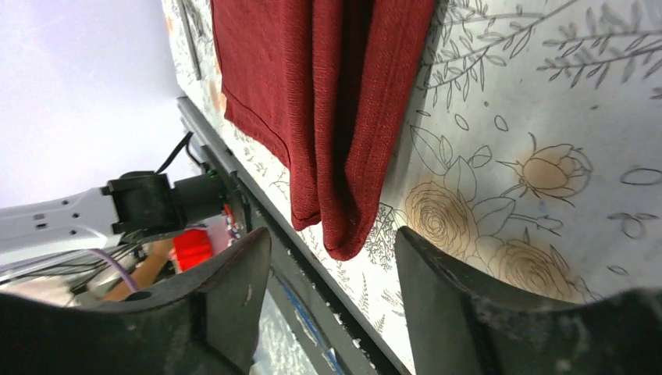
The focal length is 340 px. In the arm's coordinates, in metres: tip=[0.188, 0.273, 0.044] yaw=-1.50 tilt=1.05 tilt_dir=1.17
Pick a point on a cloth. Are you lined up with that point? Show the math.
Cloth: at (329, 78)
Spot straight below the gripper: (369, 219)
Error right in the picture ≈ -0.016 m
Error up in the picture ≈ 0.062 m
Picture right, in the arm's axes = (cos(yaw), sin(yaw)) = (cos(-1.50), sin(-1.50)) = (0.071, -0.997)
Picture up, in the arm's axes = (-sin(yaw), cos(yaw)) = (0.997, 0.071)
Move = error right · picture right + error up · picture up = -0.016 · (0.071, -0.997) + 0.062 · (0.997, 0.071) = (0.061, 0.020) m
Target = tip + move = (0.188, 0.273) + (0.061, 0.020) = (0.249, 0.293) m
Length of the move = √(0.061² + 0.020²) = 0.064 m
Lined up (within 0.02 m)? 0.064 ≥ 0.02, so no
